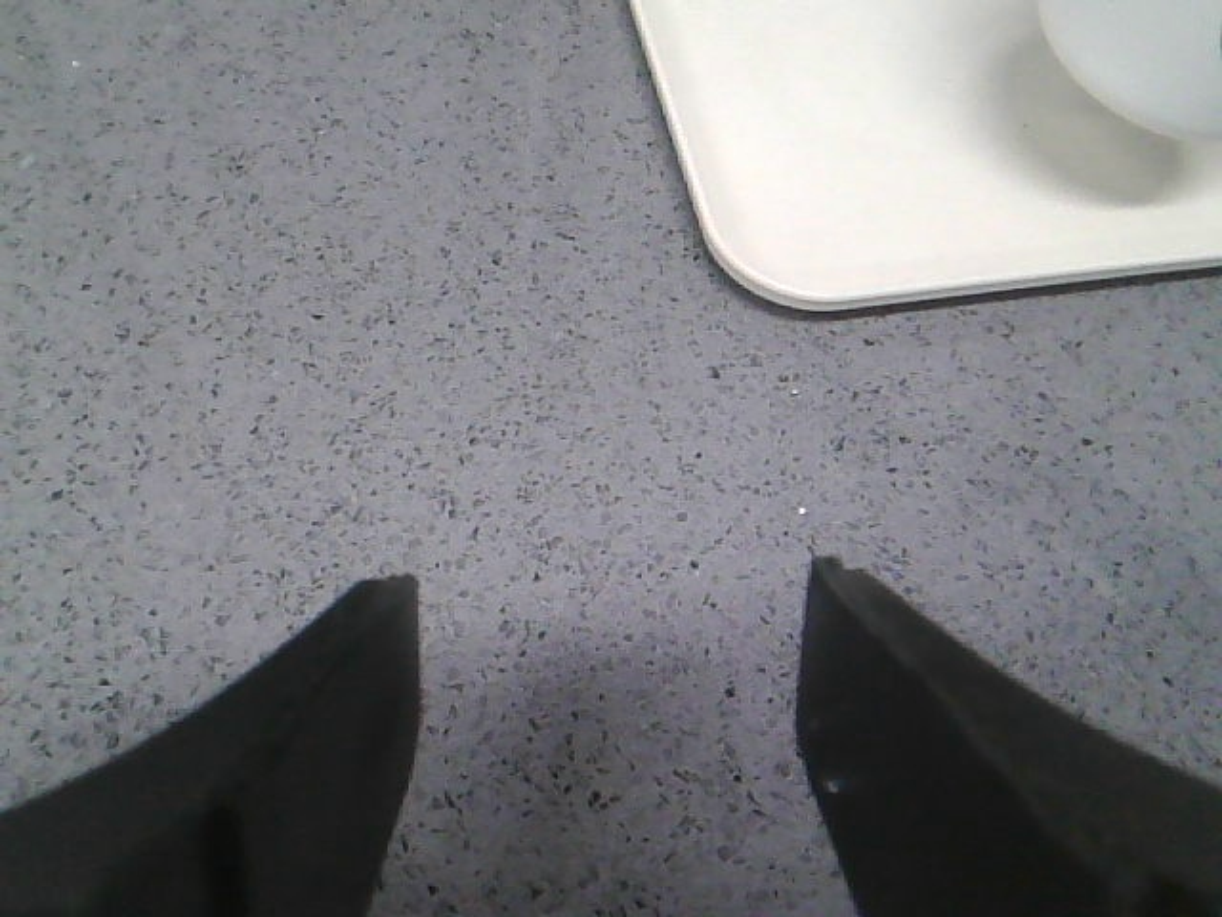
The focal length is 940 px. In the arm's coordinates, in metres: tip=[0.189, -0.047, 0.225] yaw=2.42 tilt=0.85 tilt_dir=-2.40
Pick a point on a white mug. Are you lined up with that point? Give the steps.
White mug: at (1142, 56)
Spot straight below the gripper: (533, 794)
Gap right in the picture: about 0.156 m
Gap up in the picture: about 0.192 m
Picture right, in the arm's axes = (cos(yaw), sin(yaw)) = (cos(2.42), sin(2.42)) = (-0.751, 0.661)
Picture up, in the arm's axes = (-sin(yaw), cos(yaw)) = (-0.661, -0.751)
Move = gap right * picture right + gap up * picture up = 0.156 * (-0.751, 0.661) + 0.192 * (-0.661, -0.751) = (-0.244, -0.041) m
Goal = tip + move = (0.189, -0.047) + (-0.244, -0.041) = (-0.055, -0.088) m
Distance to move = sqrt((-0.244)^2 + (-0.041)^2) = 0.247 m
Lined up (within 0.02 m)? 0.247 >= 0.02, so no
